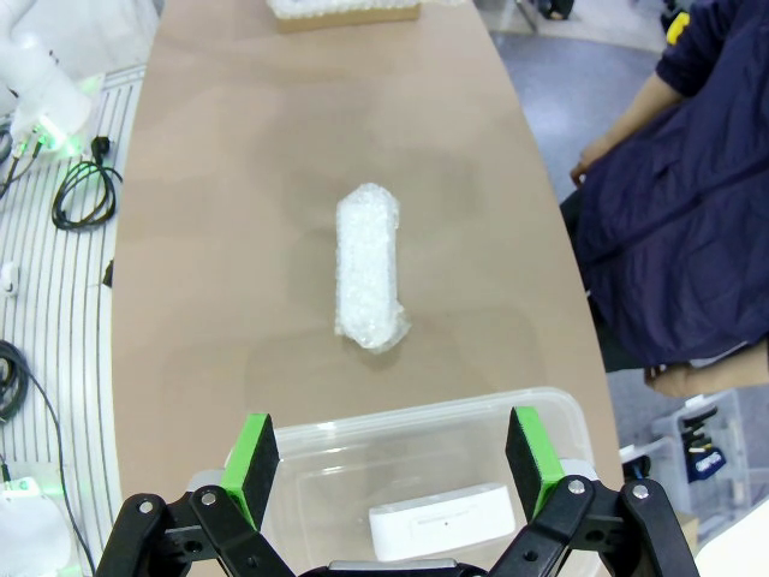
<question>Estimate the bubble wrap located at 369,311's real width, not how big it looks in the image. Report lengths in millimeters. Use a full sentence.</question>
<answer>The bubble wrap located at 369,311 is approximately 59 mm in width.</answer>
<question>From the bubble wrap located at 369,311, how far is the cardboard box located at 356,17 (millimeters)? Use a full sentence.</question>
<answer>Measured in 3D, the distance from the bubble wrap located at 369,311 to the cardboard box located at 356,17 is 527 mm.</answer>
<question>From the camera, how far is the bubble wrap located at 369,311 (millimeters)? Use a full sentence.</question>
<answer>The bubble wrap located at 369,311 appears at a camera distance of 414 mm.</answer>
